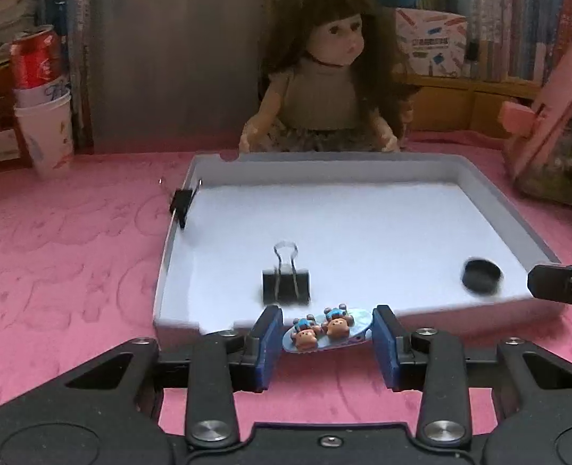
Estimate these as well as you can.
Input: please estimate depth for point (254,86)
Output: About 49.0 cm from the camera.
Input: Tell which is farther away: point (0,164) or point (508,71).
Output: Point (508,71), I'd say.
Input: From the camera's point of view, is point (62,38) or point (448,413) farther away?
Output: Point (62,38), it's more distant.
